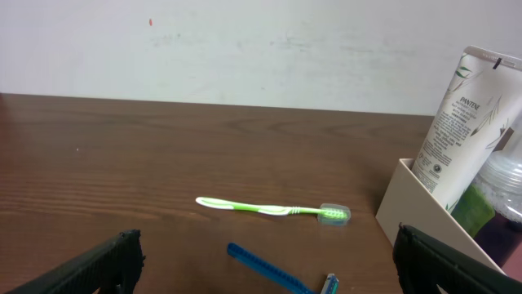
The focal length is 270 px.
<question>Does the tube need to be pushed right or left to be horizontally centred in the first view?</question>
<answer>left</answer>
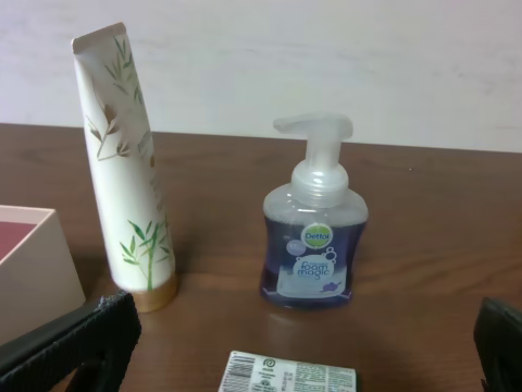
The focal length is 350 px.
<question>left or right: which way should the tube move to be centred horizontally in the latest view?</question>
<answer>right</answer>
